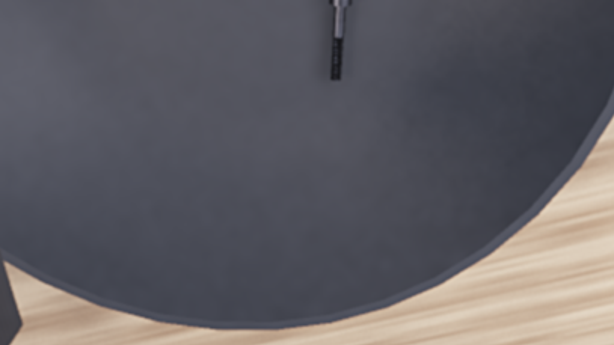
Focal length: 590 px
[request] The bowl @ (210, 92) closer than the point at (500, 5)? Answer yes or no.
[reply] No.
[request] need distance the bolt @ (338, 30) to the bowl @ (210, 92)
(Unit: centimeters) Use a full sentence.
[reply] Taking depth into account, the bolt @ (338, 30) and the bowl @ (210, 92) are 3.9 centimetres apart.
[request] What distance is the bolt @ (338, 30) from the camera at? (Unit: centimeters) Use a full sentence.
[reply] The range from the camera to the bolt @ (338, 30) is 14.6 centimetres.
